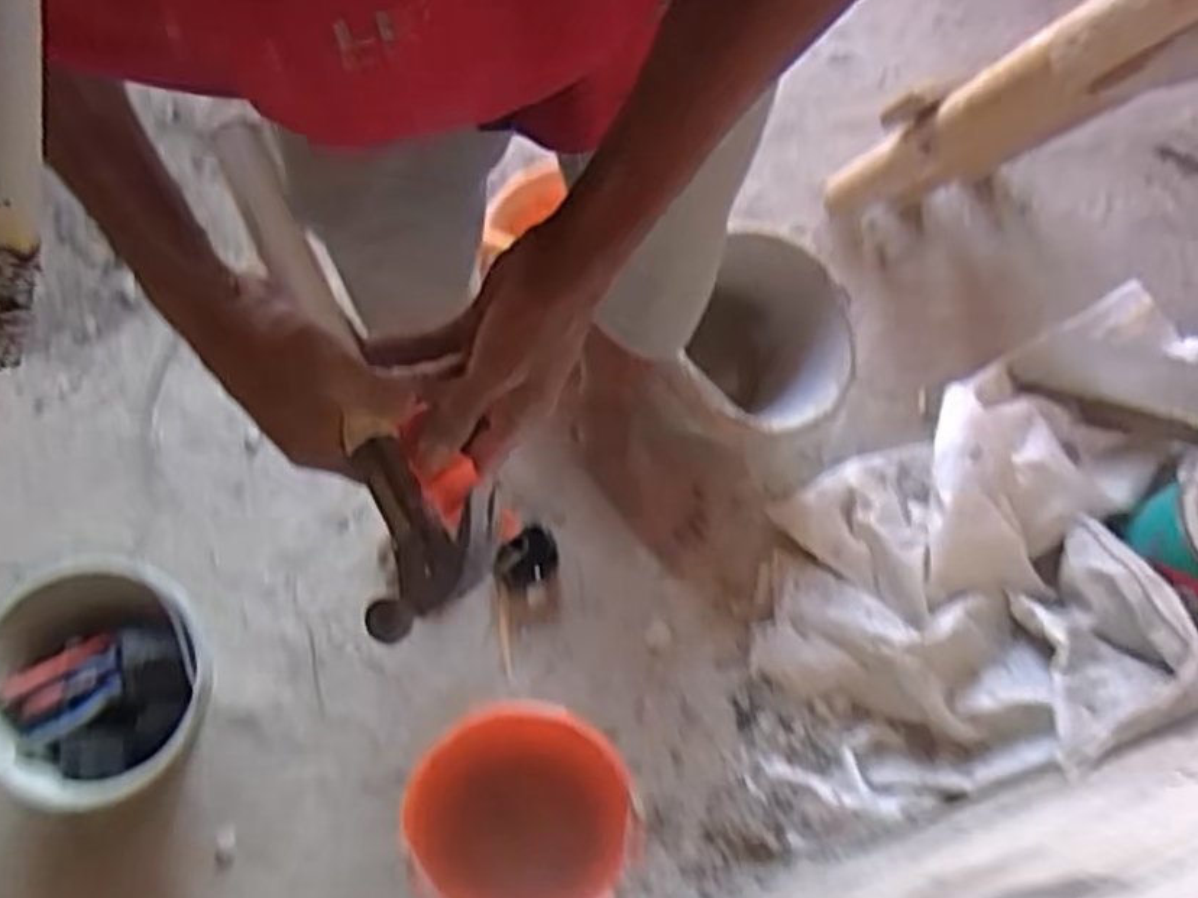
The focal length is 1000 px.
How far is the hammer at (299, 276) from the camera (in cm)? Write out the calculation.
Edge pixels: (223, 104), (402, 639)
Actual span across the line of sight ~ 30.2 cm
Span in pixels = sqrt((402 - 223)**2 + (639 - 104)**2) = 564 px
Distance = focal length * actual span / span in pixels = 1000 * 30.2 / 564 = 53.5 cm
